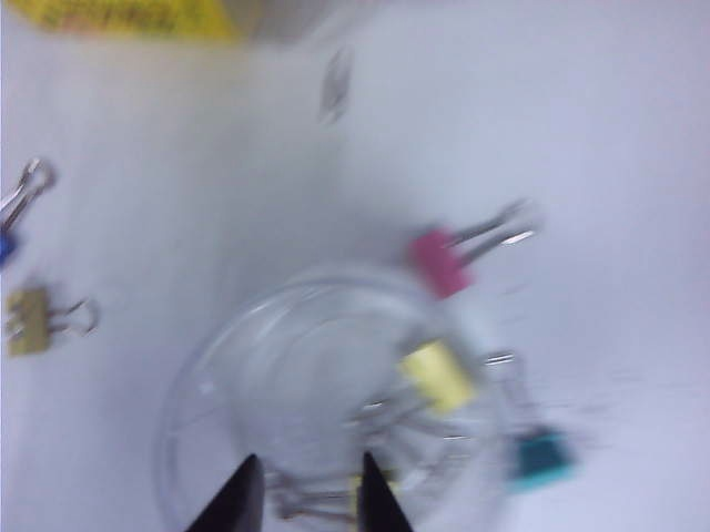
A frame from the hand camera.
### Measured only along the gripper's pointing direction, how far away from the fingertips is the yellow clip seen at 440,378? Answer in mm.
~80 millimetres

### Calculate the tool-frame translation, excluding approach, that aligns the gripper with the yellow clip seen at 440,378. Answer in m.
right by 0.038 metres, down by 0.056 metres

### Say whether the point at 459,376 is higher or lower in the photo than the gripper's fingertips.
higher

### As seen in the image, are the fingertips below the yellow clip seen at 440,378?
yes

